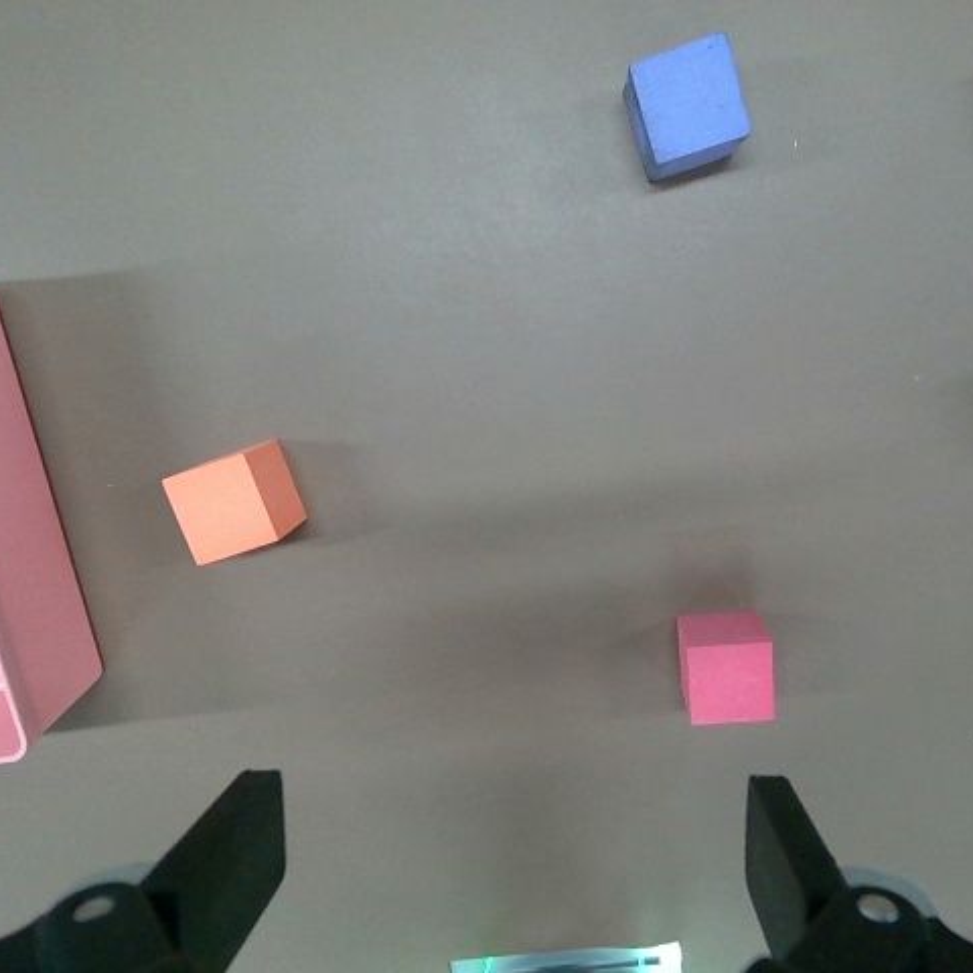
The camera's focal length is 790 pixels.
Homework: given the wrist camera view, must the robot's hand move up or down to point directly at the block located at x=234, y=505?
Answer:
Camera frame says up.
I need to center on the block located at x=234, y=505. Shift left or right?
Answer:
Easy: left.
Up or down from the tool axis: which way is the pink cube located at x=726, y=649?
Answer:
Go down.
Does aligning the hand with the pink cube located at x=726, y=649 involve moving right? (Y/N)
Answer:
Y
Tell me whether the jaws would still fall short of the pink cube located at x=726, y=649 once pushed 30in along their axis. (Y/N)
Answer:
N
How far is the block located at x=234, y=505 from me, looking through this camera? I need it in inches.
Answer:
Looks like 20in.
